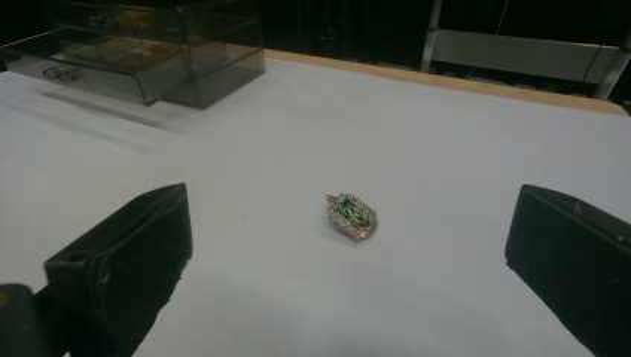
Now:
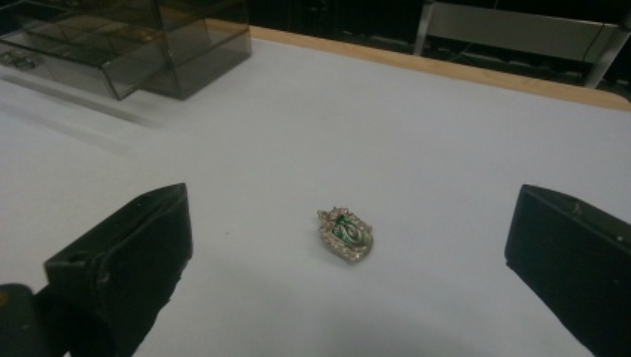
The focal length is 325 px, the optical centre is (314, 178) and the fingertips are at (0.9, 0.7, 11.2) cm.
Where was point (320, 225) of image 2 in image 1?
[328, 207]
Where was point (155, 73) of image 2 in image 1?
[179, 84]
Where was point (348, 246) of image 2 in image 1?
[354, 225]
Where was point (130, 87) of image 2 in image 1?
[156, 96]
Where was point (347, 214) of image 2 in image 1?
[353, 199]
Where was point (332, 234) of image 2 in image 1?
[339, 215]
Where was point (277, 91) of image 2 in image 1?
[289, 101]
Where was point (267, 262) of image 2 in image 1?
[278, 240]
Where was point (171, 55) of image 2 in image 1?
[194, 68]
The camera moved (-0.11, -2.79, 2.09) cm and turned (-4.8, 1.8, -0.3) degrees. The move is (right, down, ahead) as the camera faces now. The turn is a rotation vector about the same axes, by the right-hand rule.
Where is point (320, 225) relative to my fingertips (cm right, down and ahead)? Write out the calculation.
Match in image 1: (328, 207)
Lens distortion: small
With the camera's turn undone = (328, 207) rotated by (4.8, -1.8, 0.3) degrees = (318, 180)
Disparity in y = 180 - 225 = -45 px
Pixels from centre = 180 - 178 = 2 px
Depth = (focal length · move down - pixels from centre · move ahead) / disparity = (325 · (-2.79) - 2 · 2.09) / (-45) = (-906.75 - 4.18) / (-45) = -910.93 / (-45) = 20.2 cm
Right of the camera = (x - centre x) · depth / focal length = (320 - 314) · 20.2 / 325 = 0.4 cm
Down from the camera = (y - centre y) · depth / focal length = (225 - 178) · 20.2 / 325 = 2.9 cm
Offset = (right, down, depth) - fingertips = (0.4, 2.9, 20.2) - (0.9, 0.7, 11.2) = (-0.5, 2.2, 9.0) cm
Between the fingers? no
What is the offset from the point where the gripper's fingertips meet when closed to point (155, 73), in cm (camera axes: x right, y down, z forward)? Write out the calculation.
Match in image 1: (179, 84)
Lens distortion: small
With the camera's turn undone = (179, 84) rotated by (4.8, -1.8, 0.3) degrees = (163, 51)
Disparity in y = 51 - 73 = -22 px
Pixels from centre = 51 - 178 = -127 px
Depth = (focal length · move down - pixels from centre · move ahead) / disparity = (325 · (-2.79) - (-127) · 2.09) / (-22) = (-906.75 - (-265.43)) / (-22) = -641.32 / (-22) = 29.2 cm
Right of the camera ≈ -14.5 cm
Down from the camera ≈ -9.5 cm
Offset = (right, down, depth) - fingertips = (-14.5, -9.5, 29.2) - (0.9, 0.7, 11.2) = (-15.4, -10.2, 18.0) cm
Between the fingers? no
